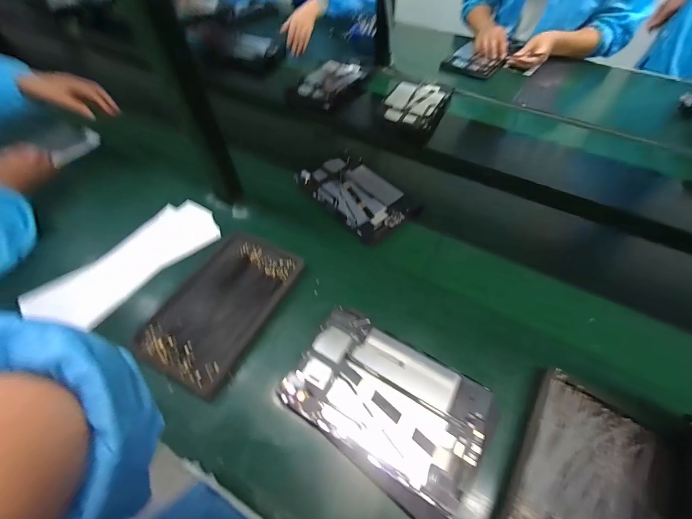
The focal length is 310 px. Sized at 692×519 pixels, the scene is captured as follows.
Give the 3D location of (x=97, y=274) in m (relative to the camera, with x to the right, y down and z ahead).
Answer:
(-0.436, 0.027, 0.536)

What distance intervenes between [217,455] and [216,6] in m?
1.281

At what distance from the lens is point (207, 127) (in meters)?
0.487

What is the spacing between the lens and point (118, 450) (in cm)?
11.2

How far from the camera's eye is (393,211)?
59.7 cm

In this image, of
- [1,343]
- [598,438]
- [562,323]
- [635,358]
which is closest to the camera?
[1,343]

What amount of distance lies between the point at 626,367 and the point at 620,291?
662 millimetres

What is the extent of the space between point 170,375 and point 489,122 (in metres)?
1.359

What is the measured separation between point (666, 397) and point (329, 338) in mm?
423

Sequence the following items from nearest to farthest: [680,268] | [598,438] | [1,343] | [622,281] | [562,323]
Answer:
[1,343] < [598,438] < [562,323] < [680,268] < [622,281]

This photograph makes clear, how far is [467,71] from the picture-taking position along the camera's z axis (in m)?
0.931

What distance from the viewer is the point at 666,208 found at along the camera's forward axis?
0.985 m

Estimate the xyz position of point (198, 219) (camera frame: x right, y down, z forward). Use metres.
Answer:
(-0.314, -0.085, 0.648)

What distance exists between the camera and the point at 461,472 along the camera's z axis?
1.126ft

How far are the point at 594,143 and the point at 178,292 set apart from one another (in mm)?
1531

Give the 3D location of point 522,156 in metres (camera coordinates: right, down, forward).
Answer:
(0.784, -0.459, 1.359)

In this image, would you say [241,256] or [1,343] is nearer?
[1,343]

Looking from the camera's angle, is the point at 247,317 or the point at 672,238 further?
the point at 672,238

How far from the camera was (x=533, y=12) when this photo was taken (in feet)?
3.170

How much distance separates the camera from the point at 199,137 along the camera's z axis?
488mm

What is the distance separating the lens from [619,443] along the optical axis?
36.8cm

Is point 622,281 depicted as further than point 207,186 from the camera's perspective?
Yes

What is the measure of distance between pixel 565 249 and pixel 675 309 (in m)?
0.309
